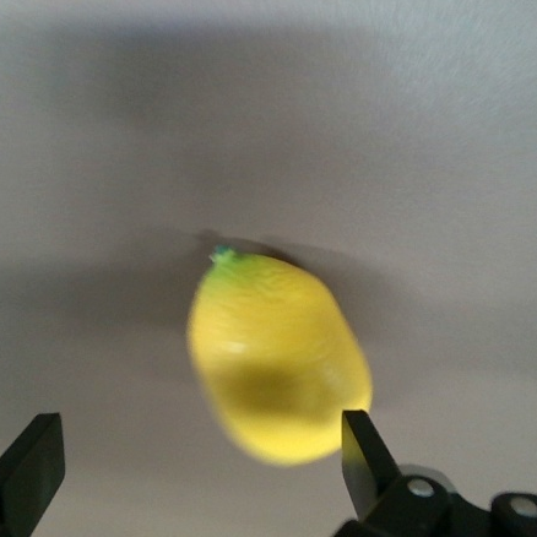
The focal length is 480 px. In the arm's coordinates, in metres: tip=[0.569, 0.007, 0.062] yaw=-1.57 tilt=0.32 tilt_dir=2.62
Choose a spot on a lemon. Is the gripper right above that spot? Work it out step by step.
Lemon: at (278, 362)
Spot straight below the gripper: (215, 377)
Offset right in the image ≈ 0.024 m
Offset up in the image ≈ 0.010 m
Image right, in the arm's axes = (cos(yaw), sin(yaw)) = (cos(-1.57), sin(-1.57)) = (0.001, -1.000)
Image up, in the arm's axes = (-sin(yaw), cos(yaw)) = (1.000, 0.001)
Move = offset right × image right + offset up × image up = 0.024 × (0.001, -1.000) + 0.010 × (1.000, 0.001) = (0.010, -0.024) m
Target = tip + move = (0.569, 0.007) + (0.010, -0.024) = (0.579, -0.017) m
Length of the move = √(0.010² + (-0.024)²) = 0.026 m
Lined up (within 0.02 m)? 0.026 ≥ 0.02, so no
